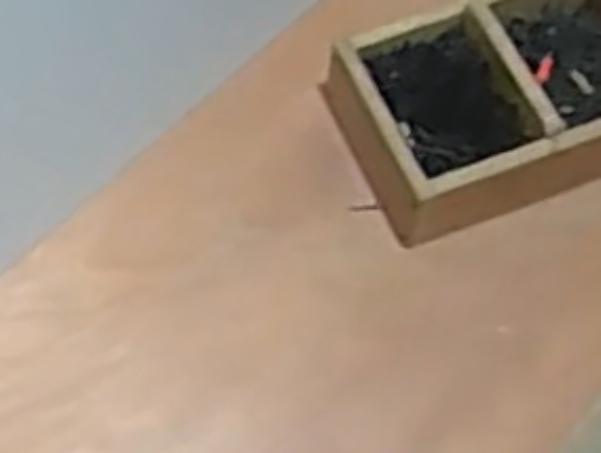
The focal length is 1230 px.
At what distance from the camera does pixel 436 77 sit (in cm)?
138.2

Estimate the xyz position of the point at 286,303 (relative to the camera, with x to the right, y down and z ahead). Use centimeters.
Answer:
(-1.5, 8.4, 134.8)

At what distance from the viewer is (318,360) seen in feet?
4.35

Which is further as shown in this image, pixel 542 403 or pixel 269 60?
pixel 269 60

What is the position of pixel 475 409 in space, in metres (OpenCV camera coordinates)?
(0.180, 0.189, 1.295)

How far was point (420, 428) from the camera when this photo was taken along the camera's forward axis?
1288mm

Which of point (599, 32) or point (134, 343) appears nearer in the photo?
point (134, 343)

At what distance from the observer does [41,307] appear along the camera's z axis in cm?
130.5

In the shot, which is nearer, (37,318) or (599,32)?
(37,318)

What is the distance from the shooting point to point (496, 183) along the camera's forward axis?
134.9cm

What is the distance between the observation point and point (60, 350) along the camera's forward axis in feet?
4.24

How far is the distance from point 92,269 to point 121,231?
53mm

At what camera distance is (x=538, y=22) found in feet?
4.88

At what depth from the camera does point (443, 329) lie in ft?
4.41

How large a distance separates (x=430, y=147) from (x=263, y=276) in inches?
9.00

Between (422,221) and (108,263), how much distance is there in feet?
1.12

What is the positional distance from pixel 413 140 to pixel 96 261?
1.197 ft

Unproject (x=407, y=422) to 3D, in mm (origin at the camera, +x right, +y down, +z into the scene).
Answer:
(110, 203, 1292)

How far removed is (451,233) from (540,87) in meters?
0.20

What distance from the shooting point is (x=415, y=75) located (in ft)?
4.50

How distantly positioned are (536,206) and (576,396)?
0.24 m
